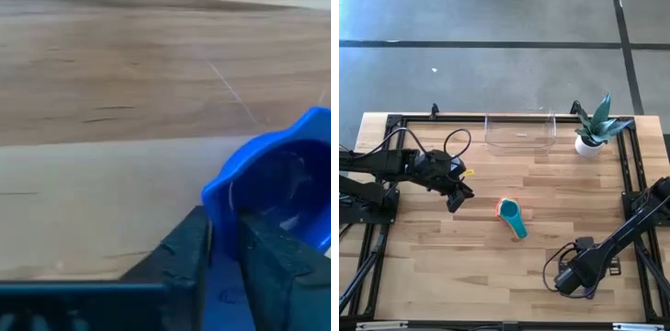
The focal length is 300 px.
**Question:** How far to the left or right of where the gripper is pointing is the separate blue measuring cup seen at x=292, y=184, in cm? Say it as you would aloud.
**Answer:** Right three centimetres

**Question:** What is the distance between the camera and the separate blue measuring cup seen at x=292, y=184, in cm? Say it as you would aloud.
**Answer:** Twelve centimetres

